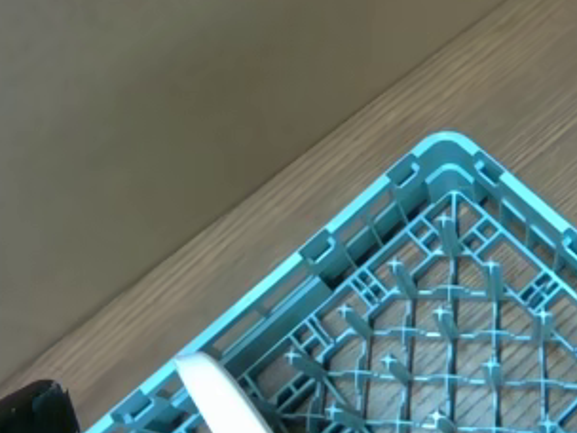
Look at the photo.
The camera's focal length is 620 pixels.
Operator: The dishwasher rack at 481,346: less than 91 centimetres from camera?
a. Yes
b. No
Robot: a
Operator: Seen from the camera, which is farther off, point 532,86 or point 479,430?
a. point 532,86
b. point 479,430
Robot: a
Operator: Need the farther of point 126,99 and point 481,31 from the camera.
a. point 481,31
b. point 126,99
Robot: a
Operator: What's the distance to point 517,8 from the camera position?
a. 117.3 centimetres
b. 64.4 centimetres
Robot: b
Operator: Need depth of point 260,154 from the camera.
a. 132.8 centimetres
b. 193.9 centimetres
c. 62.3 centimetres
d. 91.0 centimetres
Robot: c
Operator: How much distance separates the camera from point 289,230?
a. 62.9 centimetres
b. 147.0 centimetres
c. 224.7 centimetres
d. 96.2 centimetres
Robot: a
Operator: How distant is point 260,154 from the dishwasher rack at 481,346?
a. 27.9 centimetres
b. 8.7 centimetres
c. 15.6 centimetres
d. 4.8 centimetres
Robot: a
